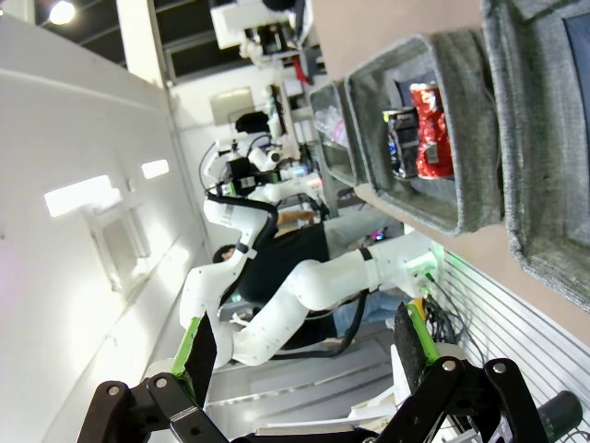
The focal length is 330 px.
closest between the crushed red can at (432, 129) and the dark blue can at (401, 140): the crushed red can
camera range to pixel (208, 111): 6.1 m
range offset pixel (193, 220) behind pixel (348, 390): 2.6 m
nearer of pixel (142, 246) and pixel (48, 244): pixel (48, 244)
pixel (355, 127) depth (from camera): 0.6 m
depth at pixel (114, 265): 3.0 m
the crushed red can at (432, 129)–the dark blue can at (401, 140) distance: 0.1 m
